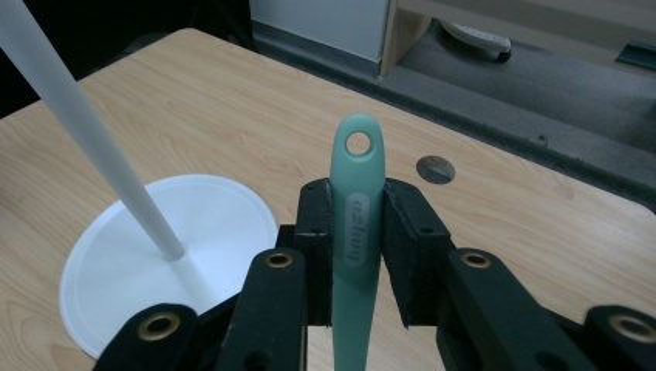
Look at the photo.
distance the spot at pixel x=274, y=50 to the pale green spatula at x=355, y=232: 181.0 cm
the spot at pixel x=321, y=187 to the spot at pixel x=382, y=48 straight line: 151.7 cm
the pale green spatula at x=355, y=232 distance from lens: 10.5 cm
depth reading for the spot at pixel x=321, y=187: 10.0 cm
